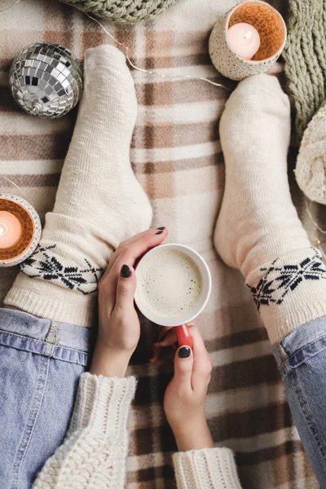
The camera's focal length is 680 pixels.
**Tell me the distance from the camera to the lit candle near <244, 40>. A rough figure will do.**
34 inches or so.

**From where this photo was taken, how far away is the white mug? A rough figure will do.**
Roughly 31 inches.

**What depth would a depth sensor at the camera report for the point at <46, 286>? A rough figure will do.**
Close to 32 inches.

**Tell me how far into the scene the silver disco ball ornament sits, measured from the camera. A rough figure will do.**
Close to 31 inches.

**Which is closer: the point at <24, 391>, the point at <208, 170>?**
It looks like the point at <24, 391> is nearer.

